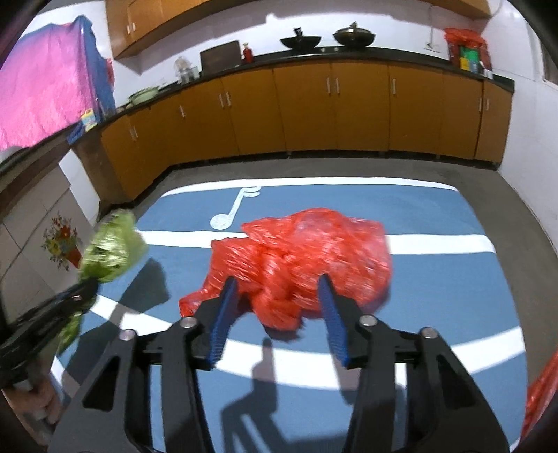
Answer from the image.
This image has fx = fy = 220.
Question: Using depth, how far is the point at [432, 248] from the point at [189, 264]? Reply in plain English.
Answer: The real-world distance between the point at [432, 248] and the point at [189, 264] is approximately 27.3 cm.

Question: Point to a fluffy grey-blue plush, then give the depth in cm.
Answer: I don't see the fluffy grey-blue plush anywhere in the frame.

Question: Find a crumpled red plastic bag and give the pixel.
Answer: [307, 244]

Question: I need to know: is the green bag nearer the camera than the point at [146, 150] is? Answer yes or no.
Answer: yes

Question: What's the camera depth reading for the point at [306, 80]? Reply in plain English.
Answer: The estimated depth of the point at [306, 80] from the camera is 113.1 cm.

